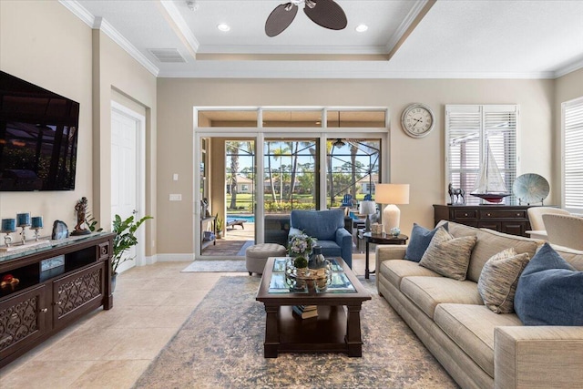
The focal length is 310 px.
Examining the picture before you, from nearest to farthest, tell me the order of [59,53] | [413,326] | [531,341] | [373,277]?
[531,341], [413,326], [59,53], [373,277]

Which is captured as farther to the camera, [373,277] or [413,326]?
[373,277]

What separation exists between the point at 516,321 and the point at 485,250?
829 mm

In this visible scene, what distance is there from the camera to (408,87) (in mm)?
5246

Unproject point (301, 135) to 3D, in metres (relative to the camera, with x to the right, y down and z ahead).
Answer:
(0.18, -1.03, 5.39)

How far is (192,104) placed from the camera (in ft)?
17.3

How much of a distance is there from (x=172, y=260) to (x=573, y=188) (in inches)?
261

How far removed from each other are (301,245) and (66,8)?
3.42 metres

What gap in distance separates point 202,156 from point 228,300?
9.36ft

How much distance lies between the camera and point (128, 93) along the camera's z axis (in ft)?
14.1

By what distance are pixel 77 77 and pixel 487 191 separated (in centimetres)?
593

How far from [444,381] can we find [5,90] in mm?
3796

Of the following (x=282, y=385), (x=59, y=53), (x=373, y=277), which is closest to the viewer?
(x=282, y=385)

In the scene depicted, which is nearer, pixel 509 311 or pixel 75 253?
pixel 509 311

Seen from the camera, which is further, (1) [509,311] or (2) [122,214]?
(2) [122,214]

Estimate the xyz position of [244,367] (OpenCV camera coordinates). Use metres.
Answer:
(-0.32, 1.19, 2.13)

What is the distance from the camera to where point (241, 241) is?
5.61 meters

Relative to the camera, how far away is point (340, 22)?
2561 mm

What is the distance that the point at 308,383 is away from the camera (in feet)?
6.37

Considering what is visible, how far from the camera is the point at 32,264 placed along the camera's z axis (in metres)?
2.31

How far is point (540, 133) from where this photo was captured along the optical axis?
5.24m

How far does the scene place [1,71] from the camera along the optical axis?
7.78 feet

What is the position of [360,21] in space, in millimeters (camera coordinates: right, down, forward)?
(890, -2241, 4012)
